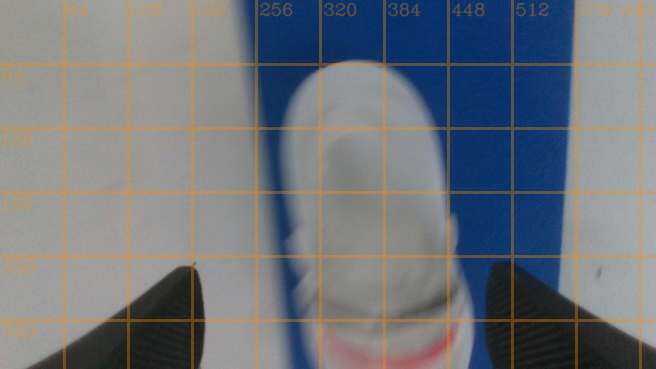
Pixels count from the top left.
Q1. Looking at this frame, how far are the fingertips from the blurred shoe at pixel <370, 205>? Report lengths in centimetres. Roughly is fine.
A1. 4 cm

